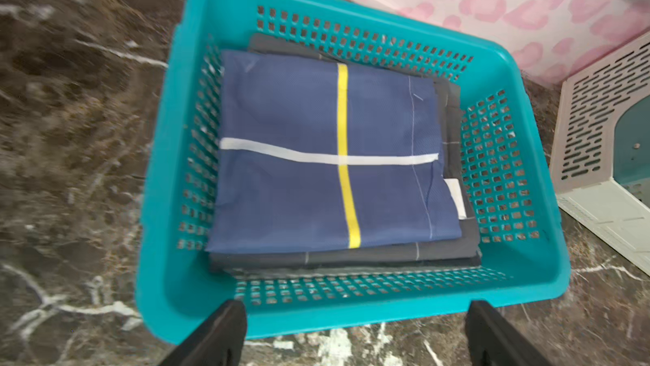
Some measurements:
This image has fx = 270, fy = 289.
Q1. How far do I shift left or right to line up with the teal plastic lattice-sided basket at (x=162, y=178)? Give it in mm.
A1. left by 119

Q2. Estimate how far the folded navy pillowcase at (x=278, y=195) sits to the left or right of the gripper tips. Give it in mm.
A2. left by 60

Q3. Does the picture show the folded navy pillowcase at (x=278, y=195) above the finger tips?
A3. yes

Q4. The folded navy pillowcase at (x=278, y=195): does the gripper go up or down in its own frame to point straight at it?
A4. down

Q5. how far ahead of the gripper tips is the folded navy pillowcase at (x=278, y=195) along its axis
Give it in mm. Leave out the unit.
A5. 112

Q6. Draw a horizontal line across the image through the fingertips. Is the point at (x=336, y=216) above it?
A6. yes

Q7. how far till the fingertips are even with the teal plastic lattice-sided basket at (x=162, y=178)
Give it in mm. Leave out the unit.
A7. 82

